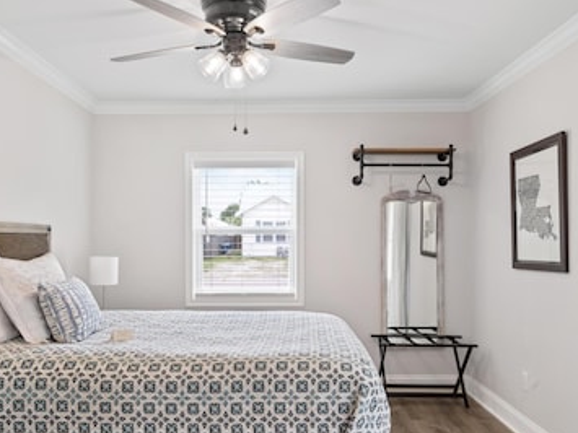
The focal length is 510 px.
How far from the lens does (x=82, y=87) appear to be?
13.4ft

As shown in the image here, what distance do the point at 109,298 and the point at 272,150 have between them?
193 cm

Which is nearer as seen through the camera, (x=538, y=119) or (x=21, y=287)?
(x=21, y=287)

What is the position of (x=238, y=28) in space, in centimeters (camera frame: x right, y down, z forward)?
(-25, -90, 252)

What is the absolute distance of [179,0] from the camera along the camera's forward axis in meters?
2.67

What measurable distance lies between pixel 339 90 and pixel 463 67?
0.95 meters

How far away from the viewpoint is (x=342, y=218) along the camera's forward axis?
14.8 ft

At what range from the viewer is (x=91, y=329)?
267 centimetres

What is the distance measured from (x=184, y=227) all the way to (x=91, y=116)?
126 centimetres

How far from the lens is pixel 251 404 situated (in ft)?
6.64

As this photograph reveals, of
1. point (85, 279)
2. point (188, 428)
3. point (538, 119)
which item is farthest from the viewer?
point (85, 279)

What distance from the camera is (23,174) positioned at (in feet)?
10.9

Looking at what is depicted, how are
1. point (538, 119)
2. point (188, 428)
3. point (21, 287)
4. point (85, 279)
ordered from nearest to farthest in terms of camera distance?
1. point (188, 428)
2. point (21, 287)
3. point (538, 119)
4. point (85, 279)

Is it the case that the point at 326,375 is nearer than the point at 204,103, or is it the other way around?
the point at 326,375

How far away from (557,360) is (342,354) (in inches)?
65.4

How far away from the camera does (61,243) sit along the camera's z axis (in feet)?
12.8

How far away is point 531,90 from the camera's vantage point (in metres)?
3.48

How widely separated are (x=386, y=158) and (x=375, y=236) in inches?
27.0

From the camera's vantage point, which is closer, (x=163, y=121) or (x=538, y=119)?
(x=538, y=119)

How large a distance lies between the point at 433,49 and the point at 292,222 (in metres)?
1.87

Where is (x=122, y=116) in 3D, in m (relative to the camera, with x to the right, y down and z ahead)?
(-1.46, -0.87, 4.54)

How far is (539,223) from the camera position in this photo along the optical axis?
3.32 meters

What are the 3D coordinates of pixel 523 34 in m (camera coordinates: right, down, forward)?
(1.39, -1.08, 3.14)
